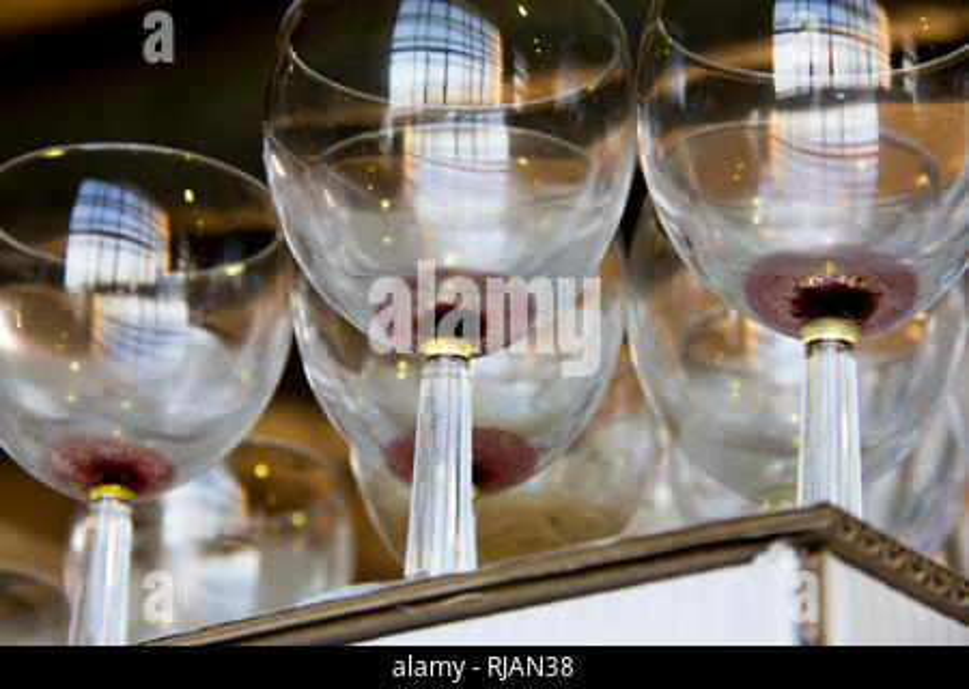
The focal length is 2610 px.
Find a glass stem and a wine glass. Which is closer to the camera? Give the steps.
Glass stem: at (442, 472), depth ≈ 53.8 cm
Wine glass: at (500, 384), depth ≈ 61.5 cm
Depths: 53.8 < 61.5
Closer to the camera: glass stem
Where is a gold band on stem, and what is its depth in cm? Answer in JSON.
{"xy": [830, 332], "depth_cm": 53.1}
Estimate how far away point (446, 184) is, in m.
0.521
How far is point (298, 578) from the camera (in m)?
0.771
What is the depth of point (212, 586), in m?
0.747
